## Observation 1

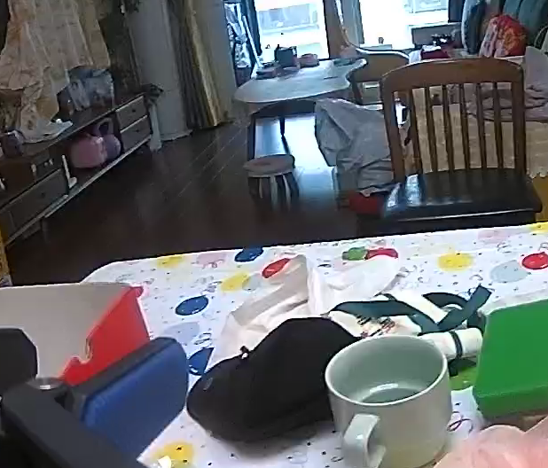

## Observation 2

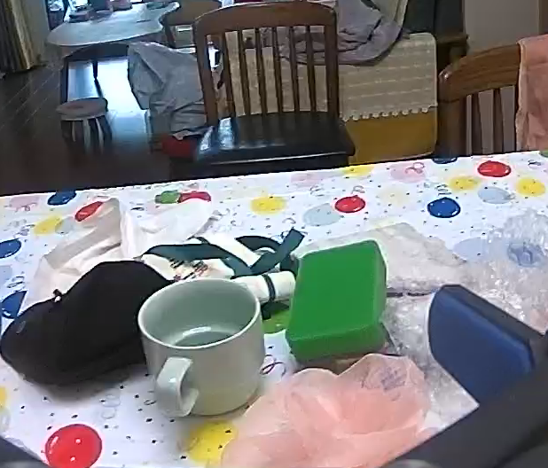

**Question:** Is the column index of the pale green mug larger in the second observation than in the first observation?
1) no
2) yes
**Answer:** 1

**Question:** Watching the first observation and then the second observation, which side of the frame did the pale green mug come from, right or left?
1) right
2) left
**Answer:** 1

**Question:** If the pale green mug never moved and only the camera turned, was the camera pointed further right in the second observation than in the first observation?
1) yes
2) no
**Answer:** 1

